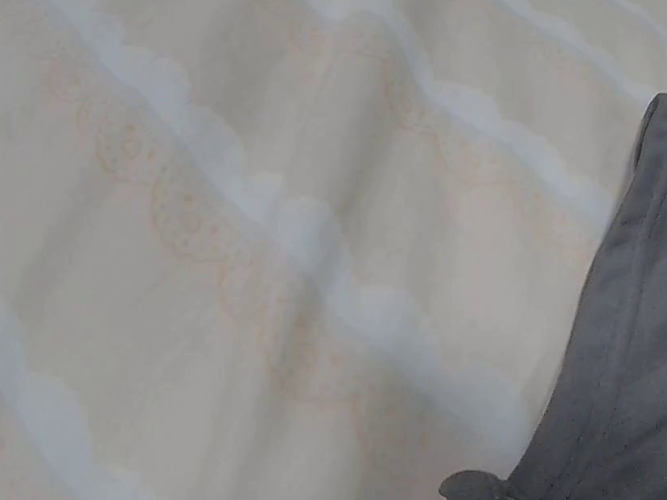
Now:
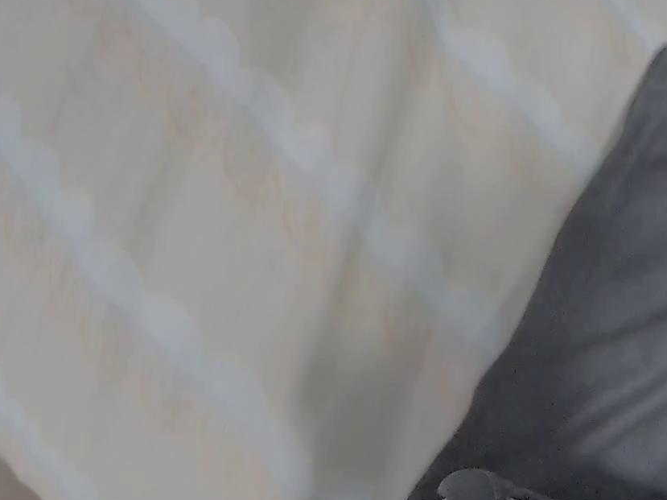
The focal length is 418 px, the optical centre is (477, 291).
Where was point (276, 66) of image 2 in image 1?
[230, 106]
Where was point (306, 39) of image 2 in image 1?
[267, 81]
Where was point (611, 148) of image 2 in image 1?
[625, 195]
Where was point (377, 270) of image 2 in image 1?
[343, 344]
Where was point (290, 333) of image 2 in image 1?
[212, 436]
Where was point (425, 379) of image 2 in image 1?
out of view
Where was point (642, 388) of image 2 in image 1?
out of view
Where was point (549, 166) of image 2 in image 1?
[558, 215]
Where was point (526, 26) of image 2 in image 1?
[511, 79]
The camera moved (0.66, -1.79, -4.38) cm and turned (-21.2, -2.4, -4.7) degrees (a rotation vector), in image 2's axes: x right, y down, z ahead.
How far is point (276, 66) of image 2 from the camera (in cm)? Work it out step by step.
Match in image 1: (230, 106)
Lens distortion: too large to triangulate
Depth ≈ 12.5 cm
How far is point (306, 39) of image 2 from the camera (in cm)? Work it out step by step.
Match in image 1: (267, 81)
Lens distortion: too large to triangulate
Depth ≈ 12.7 cm
